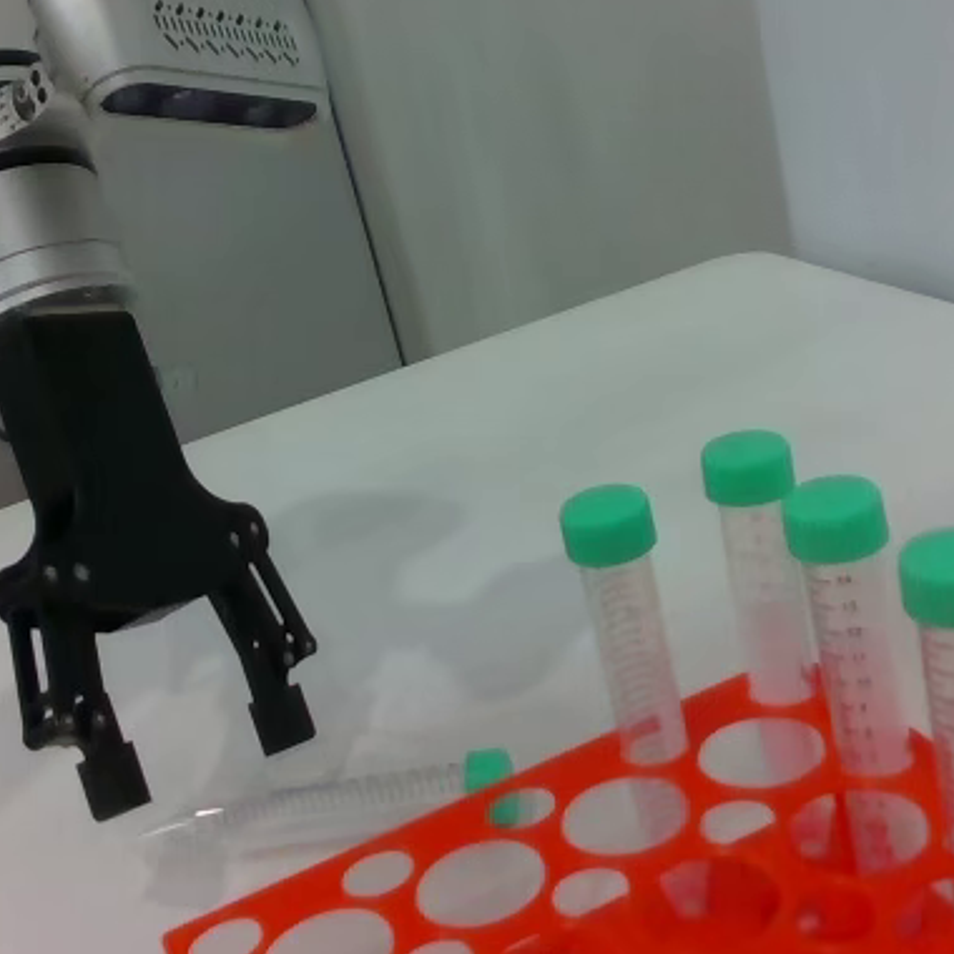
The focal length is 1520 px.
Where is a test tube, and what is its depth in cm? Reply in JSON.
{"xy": [608, 530], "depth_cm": 34.5}
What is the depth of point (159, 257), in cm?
209.3
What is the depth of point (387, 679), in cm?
57.0
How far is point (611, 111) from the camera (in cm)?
136.1
